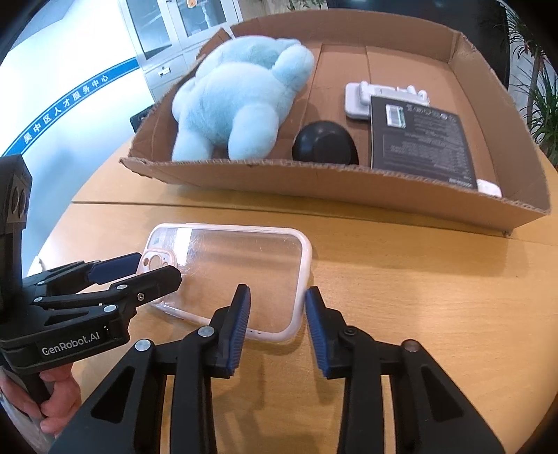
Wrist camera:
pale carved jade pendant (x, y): not in frame
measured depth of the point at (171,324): 0.151 m
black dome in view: yes
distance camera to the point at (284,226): 0.189 m
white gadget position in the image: (359,98)
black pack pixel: (419,136)
